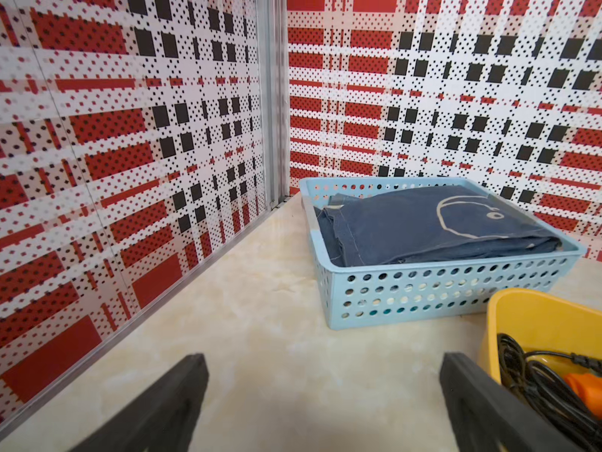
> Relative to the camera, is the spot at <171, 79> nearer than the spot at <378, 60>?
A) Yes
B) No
A
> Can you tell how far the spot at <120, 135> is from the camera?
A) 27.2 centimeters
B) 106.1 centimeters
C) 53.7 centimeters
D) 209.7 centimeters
A
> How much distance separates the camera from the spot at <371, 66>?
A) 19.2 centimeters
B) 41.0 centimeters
B
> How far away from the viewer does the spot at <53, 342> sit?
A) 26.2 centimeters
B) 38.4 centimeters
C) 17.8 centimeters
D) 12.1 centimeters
A
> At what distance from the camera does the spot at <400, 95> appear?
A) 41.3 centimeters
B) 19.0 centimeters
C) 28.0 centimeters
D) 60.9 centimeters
A
